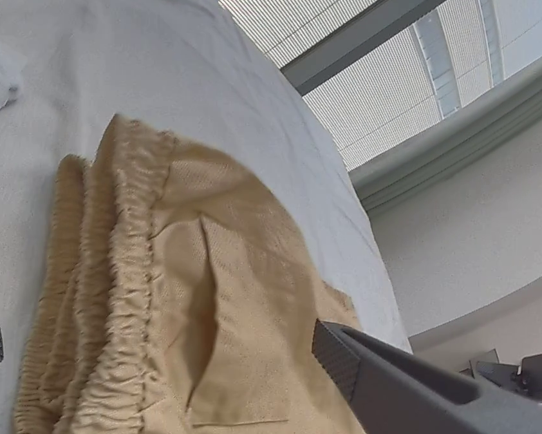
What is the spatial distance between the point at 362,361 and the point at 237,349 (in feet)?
0.383

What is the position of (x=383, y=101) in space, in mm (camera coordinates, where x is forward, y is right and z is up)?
(1643, 582, 545)

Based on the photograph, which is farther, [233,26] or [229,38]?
[233,26]

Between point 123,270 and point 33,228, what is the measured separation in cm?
6.1

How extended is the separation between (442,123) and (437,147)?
0.436 ft

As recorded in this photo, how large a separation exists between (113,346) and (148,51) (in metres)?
0.320

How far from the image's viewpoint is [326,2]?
4.013ft

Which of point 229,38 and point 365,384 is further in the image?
point 229,38

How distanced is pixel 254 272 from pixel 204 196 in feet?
0.288

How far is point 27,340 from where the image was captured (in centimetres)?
11.4

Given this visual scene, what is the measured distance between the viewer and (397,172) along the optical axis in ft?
6.295

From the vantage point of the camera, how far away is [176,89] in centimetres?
33.8

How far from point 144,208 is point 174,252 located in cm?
3.5

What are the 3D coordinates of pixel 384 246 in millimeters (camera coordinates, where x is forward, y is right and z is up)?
(2124, 696, -183)

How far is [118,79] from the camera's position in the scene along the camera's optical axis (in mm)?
246

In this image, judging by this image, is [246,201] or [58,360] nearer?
[58,360]

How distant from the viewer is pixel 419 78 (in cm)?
158.1

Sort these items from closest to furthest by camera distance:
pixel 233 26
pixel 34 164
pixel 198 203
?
1. pixel 34 164
2. pixel 198 203
3. pixel 233 26

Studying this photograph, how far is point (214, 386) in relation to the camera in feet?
0.561

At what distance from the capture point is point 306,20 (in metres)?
1.265

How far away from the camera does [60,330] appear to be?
0.376ft

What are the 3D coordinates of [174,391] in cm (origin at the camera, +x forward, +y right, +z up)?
(15.1, -4.1, -8.6)

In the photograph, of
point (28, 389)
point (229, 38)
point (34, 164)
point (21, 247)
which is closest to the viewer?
point (28, 389)
